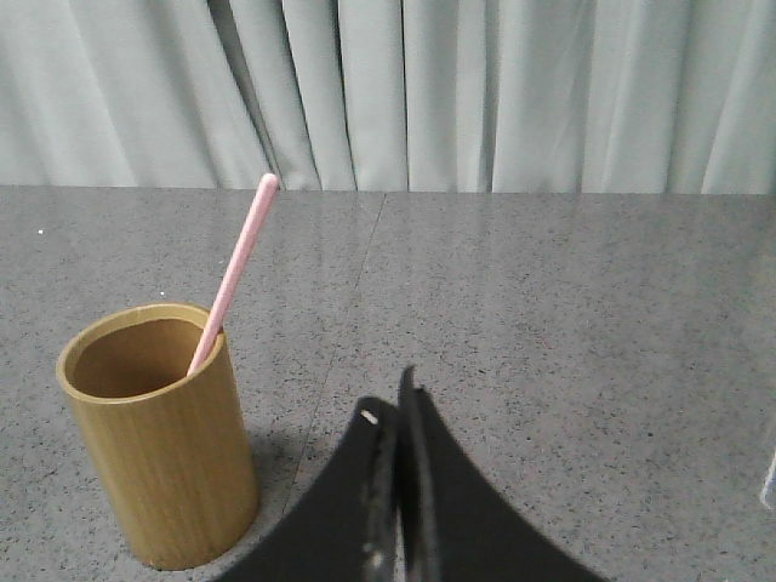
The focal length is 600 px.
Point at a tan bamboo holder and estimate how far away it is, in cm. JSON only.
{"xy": [161, 455], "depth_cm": 29.4}
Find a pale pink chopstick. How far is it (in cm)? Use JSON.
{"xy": [233, 274], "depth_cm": 30.2}
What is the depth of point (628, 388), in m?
0.457
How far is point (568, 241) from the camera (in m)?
0.658
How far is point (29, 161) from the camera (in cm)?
84.7
